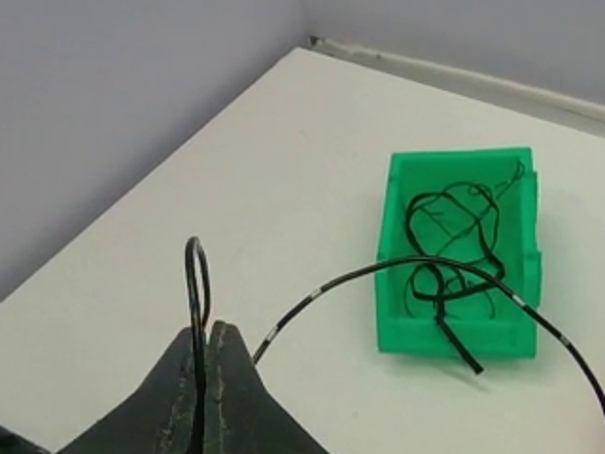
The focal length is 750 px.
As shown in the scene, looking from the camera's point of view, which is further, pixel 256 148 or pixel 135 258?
pixel 256 148

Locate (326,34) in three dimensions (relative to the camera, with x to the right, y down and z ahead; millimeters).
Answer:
(30, -257, 1015)

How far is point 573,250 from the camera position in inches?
26.36

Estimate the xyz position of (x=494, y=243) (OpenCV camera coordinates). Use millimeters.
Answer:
(168, 14, 678)

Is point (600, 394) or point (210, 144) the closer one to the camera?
point (600, 394)

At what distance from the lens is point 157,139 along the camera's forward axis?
89.5 cm

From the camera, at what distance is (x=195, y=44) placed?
2.905ft

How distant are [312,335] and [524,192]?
214 mm

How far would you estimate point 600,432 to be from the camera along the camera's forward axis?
21.69 inches

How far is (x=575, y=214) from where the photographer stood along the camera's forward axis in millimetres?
697

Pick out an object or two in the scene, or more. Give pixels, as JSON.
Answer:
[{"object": "black wire", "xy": [199, 282]}]

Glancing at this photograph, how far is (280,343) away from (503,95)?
394 millimetres

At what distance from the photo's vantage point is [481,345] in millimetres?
584

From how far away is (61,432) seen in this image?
0.640 metres

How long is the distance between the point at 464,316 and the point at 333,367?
0.116m

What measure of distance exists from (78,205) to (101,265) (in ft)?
0.326

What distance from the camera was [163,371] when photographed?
0.373ft

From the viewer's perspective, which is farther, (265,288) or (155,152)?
(155,152)
